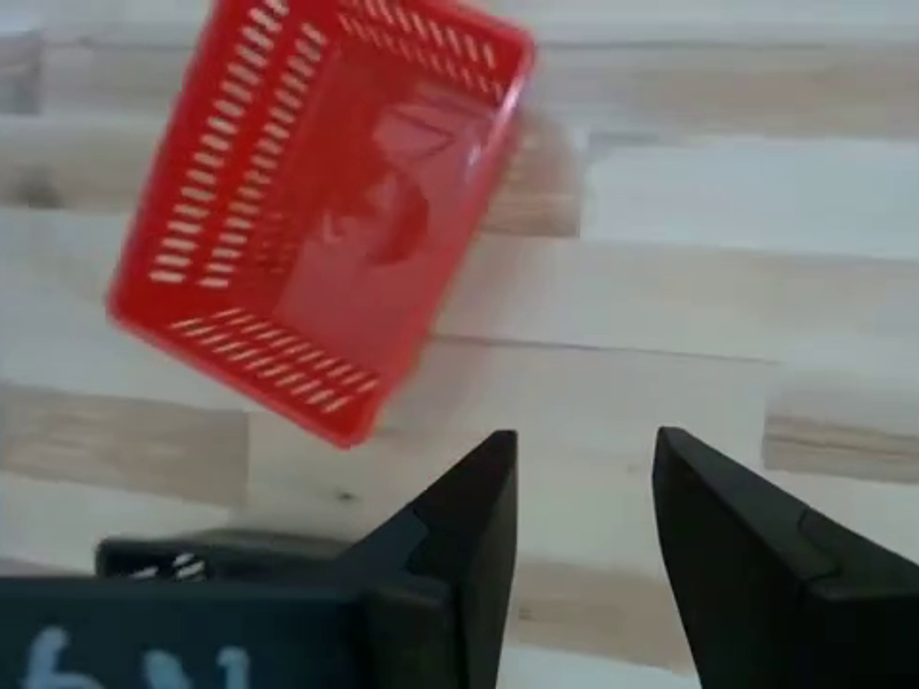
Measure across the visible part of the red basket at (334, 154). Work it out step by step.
Real span ≈ 12.1 cm
Edges: (171, 124), (462, 251)
Apparent span = √((462 − 171)² + (251 − 124)²) = 318 px
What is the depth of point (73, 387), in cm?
31.8
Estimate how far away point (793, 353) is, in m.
0.25
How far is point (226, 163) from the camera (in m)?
0.25
